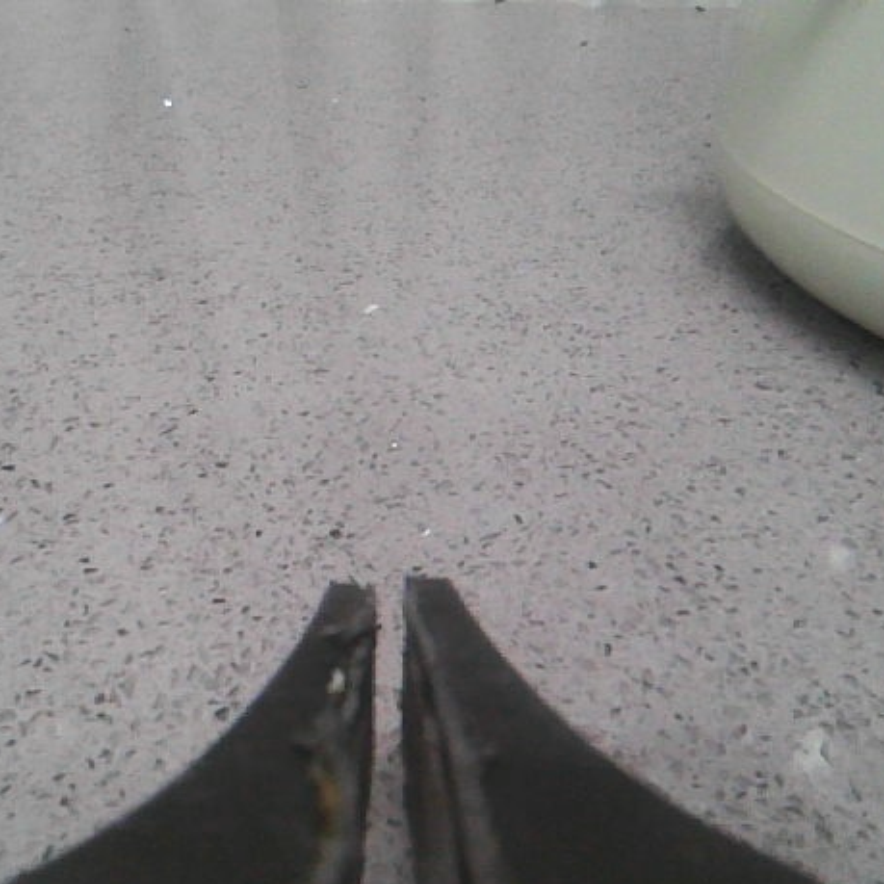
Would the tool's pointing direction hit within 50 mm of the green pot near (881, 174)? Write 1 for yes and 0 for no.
0
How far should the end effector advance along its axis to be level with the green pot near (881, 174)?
12.7 cm
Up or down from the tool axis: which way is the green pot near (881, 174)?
up
